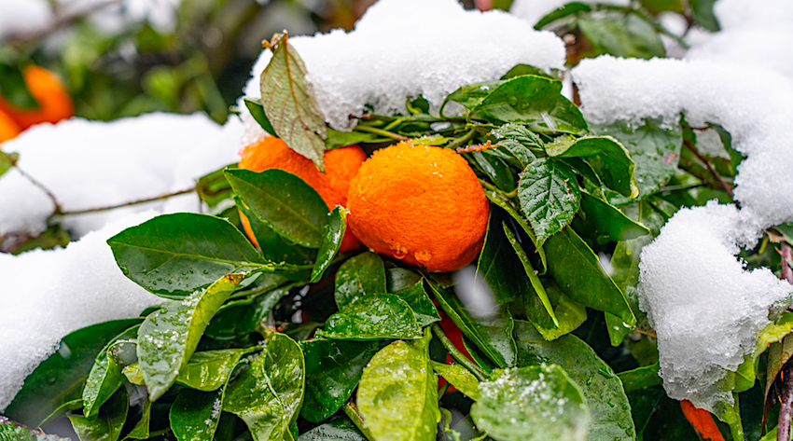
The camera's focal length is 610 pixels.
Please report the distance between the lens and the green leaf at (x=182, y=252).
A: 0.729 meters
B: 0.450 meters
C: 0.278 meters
C: 0.278 meters
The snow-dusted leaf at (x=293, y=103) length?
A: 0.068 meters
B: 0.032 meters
A: 0.068 meters
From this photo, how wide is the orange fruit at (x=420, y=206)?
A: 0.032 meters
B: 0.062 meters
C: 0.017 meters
B: 0.062 meters
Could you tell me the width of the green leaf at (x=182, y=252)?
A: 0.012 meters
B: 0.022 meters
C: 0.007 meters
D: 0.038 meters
D: 0.038 meters
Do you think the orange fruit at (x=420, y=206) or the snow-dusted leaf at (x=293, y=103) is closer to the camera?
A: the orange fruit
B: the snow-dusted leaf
A: the orange fruit
